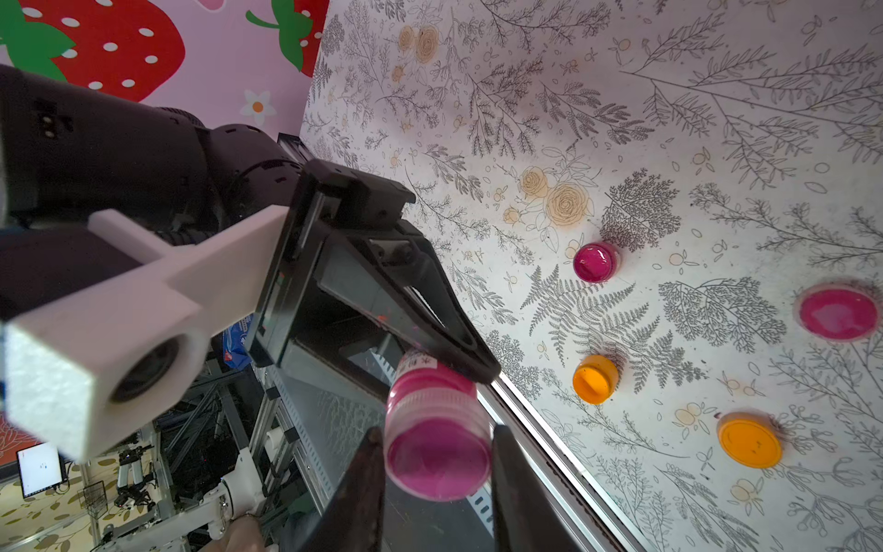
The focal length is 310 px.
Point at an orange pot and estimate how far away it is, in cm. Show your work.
Position in the image: (595, 380)
Endpoints: (582, 400), (608, 358)
Span in the image = √((608 - 582)² + (400 - 358)²) = 49 px
Actual span ≈ 4.2 cm
Distance from the camera = focal length · actual span / span in the image = 310 · 4.2 / 49 = 26.6 cm
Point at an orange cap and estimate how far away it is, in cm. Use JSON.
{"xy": [750, 439], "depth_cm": 22.4}
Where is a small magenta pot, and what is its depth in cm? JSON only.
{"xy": [595, 261], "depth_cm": 26.0}
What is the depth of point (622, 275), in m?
0.275
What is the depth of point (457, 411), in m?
0.086
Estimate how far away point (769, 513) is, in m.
0.230
